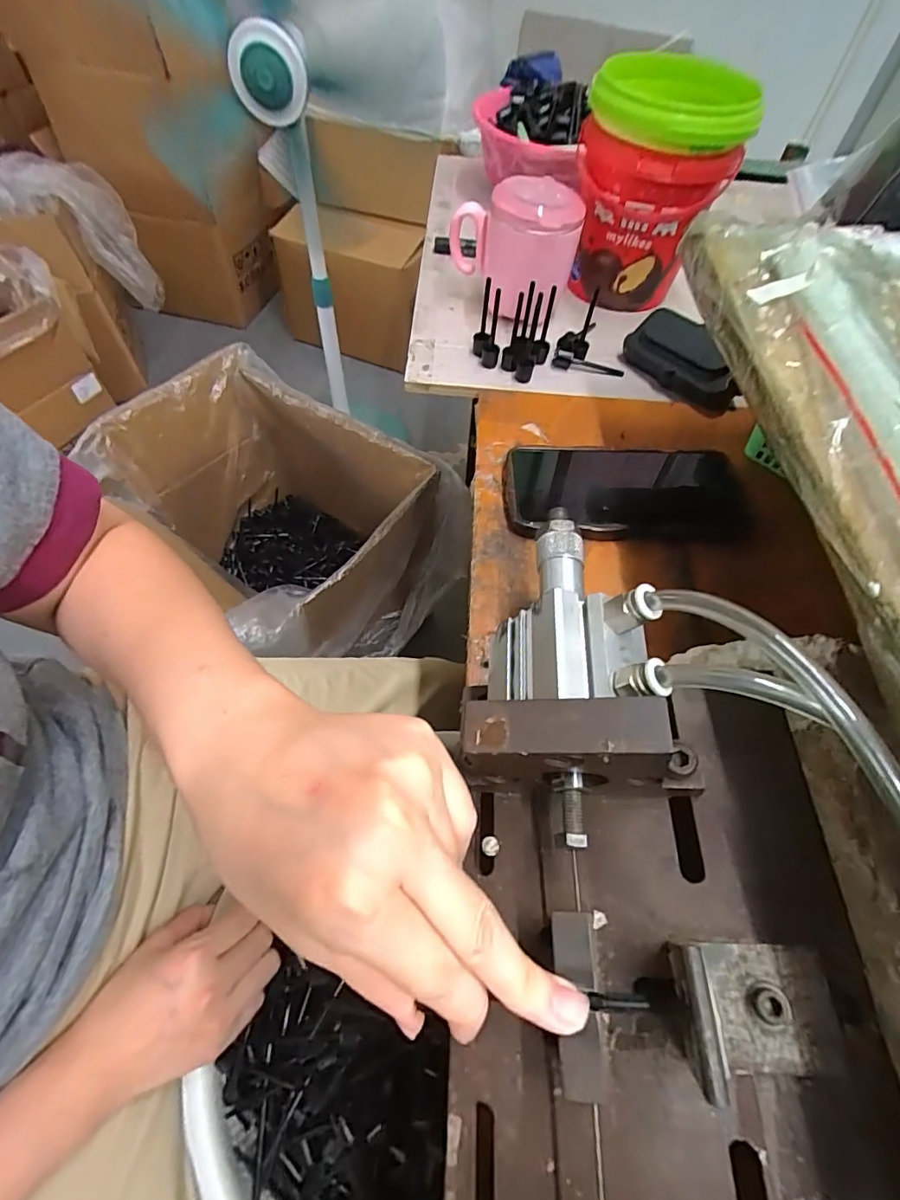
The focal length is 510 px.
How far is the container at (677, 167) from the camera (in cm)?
46.3
